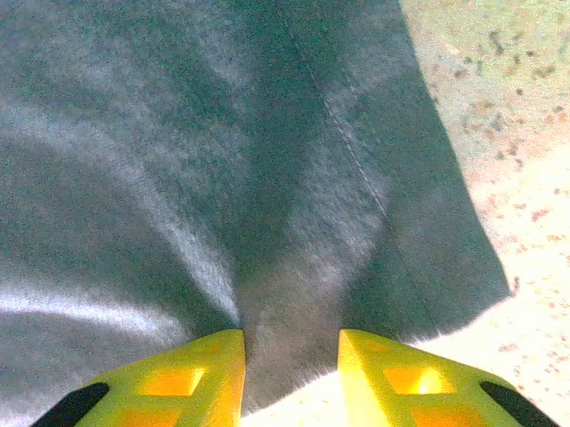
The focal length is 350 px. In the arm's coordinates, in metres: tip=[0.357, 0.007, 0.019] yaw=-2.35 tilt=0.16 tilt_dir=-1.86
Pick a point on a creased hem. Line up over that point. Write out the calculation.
Creased hem: pixel (389, 178)
Where the gripper would land: (288, 333)
Error right in the picture: about 0.024 m
Error up in the picture: about 0.044 m
Picture right, in the arm's axes = (cos(yaw), sin(yaw)) = (cos(-2.35), sin(-2.35)) = (-0.703, -0.711)
Picture up, in the arm's axes = (-sin(yaw), cos(yaw)) = (0.711, -0.703)
Move = error right * picture right + error up * picture up = 0.024 * (-0.703, -0.711) + 0.044 * (0.711, -0.703) = (0.014, -0.048) m
Goal = tip + move = (0.357, 0.007) + (0.014, -0.048) = (0.371, -0.041) m
Length of the move = sqrt(0.014^2 + (-0.048)^2) = 0.050 m
Lined up to begin with (within 0.02 m)? 0.050 >= 0.02, so no
